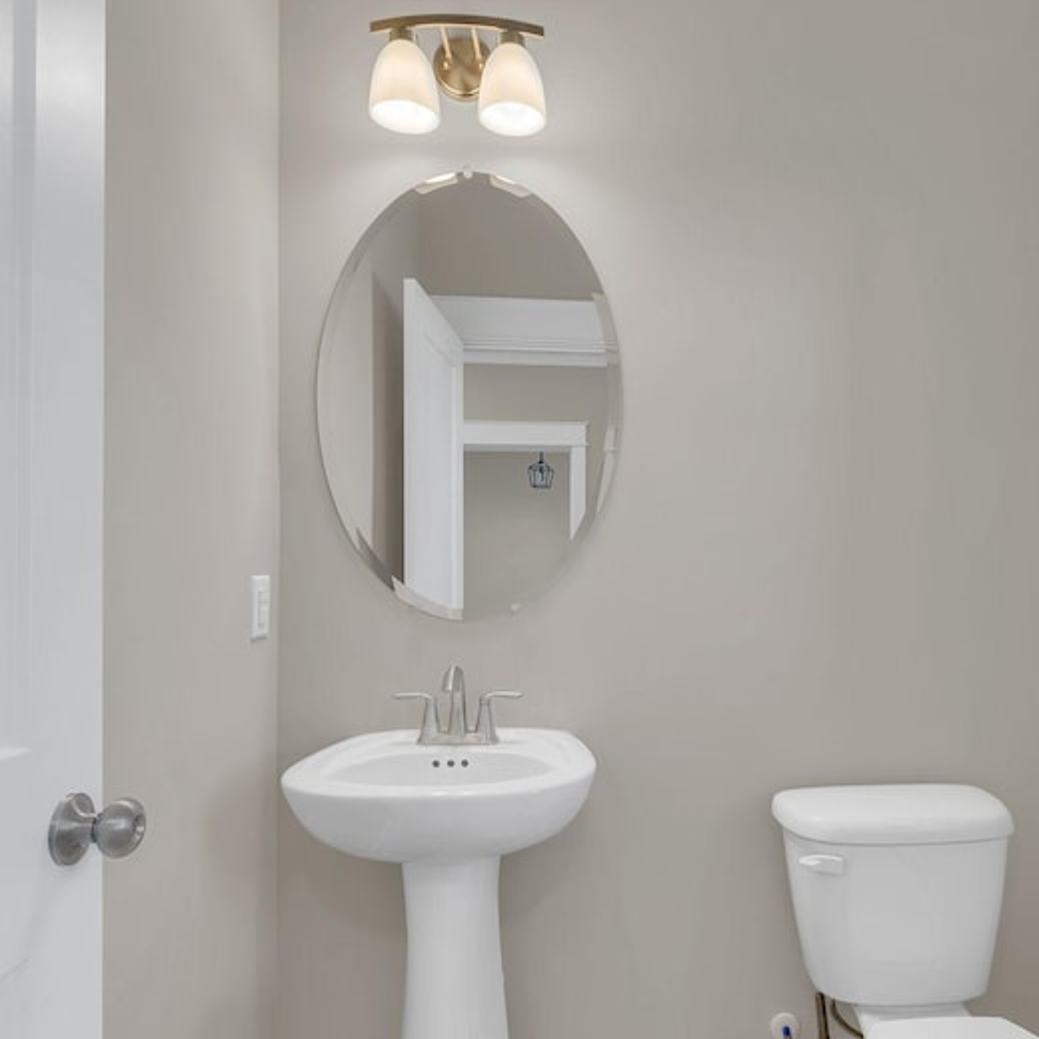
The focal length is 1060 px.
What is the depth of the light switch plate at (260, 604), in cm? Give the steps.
Endpoints: (260, 574), (259, 641)
Real size: about 11.9 cm
Apparent size = sqrt((260 - 259)^2 + (641 - 574)^2) = 67 px
Depth = focal length * real size / apparent size = 1060 * 11.9 / 67 = 188.3 cm
